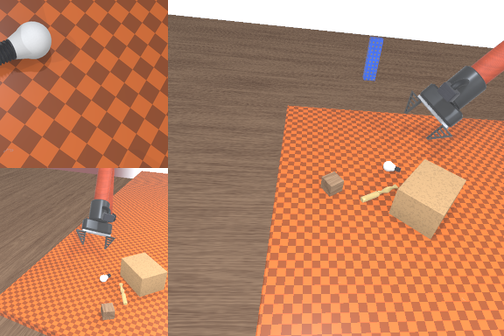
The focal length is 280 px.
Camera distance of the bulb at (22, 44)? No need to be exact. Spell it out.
Seventeen centimetres
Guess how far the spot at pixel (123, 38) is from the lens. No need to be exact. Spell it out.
Twenty-two centimetres
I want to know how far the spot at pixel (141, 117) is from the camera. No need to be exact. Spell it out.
Twenty-one centimetres
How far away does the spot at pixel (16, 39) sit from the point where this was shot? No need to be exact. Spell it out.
Seventeen centimetres
